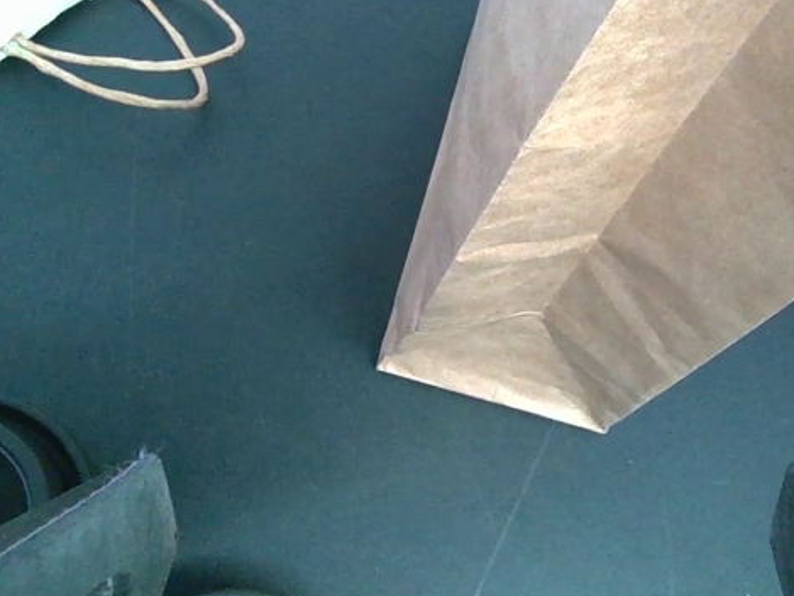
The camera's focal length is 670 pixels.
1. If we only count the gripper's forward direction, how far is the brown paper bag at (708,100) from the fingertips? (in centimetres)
12 centimetres
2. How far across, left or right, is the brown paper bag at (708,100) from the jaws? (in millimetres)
right: 65 millimetres
